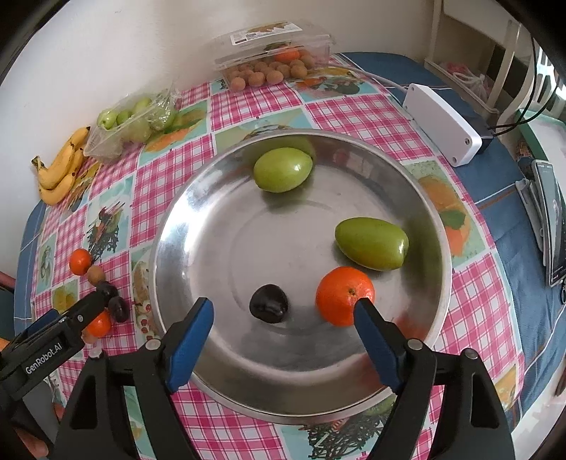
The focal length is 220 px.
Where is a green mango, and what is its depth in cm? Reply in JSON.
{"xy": [374, 243], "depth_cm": 13.7}
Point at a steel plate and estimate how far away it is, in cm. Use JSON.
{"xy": [229, 238], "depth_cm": 18.8}
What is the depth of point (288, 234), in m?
0.183
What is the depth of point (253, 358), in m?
0.149
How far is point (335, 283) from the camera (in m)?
0.131
